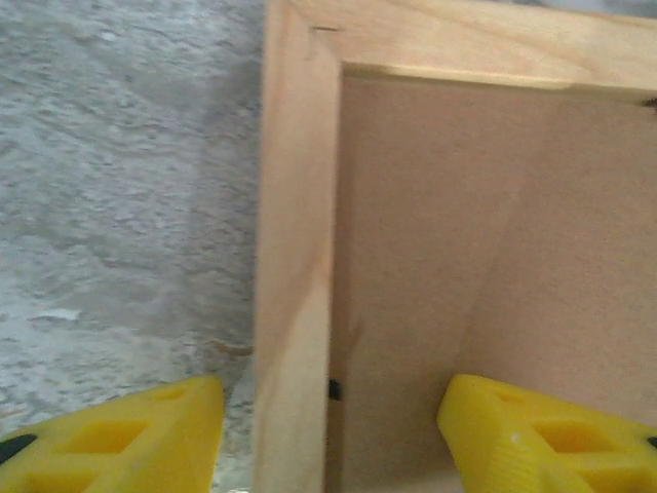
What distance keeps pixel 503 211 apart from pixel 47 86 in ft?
0.346

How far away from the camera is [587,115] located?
3.66 inches

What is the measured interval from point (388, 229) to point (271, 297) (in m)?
0.030

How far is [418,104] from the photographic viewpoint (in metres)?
0.088

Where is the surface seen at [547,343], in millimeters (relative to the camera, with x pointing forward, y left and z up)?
(97, -52, -23)

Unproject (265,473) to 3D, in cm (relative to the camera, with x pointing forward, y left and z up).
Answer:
(8.3, 1.4, -4.7)

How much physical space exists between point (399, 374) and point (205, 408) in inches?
1.71

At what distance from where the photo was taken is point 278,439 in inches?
3.25

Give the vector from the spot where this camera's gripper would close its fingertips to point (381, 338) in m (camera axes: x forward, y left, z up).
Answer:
(0.000, -0.010, 0.014)

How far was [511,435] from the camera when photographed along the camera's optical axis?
0.212 ft

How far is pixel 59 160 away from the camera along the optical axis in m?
0.088

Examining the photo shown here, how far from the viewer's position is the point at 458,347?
0.312 feet

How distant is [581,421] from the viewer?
6.9 cm

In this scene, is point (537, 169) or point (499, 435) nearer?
point (499, 435)

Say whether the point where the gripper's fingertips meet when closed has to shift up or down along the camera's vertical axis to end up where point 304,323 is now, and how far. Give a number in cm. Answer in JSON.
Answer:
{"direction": "up", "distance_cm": 2.0}

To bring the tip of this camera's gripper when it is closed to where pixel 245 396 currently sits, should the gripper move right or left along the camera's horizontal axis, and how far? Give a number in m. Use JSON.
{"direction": "left", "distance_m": 0.022}

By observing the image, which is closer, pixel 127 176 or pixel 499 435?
pixel 499 435

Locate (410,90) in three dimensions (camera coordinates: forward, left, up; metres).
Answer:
(0.088, -0.017, 0.034)

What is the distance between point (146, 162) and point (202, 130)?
0.015 metres

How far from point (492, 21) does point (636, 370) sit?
0.298 feet

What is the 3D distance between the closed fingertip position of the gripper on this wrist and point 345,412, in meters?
0.004

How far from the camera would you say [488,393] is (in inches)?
3.09

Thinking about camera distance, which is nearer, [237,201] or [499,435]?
[499,435]

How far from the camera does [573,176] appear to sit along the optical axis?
9.4 cm

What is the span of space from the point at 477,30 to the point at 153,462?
99mm
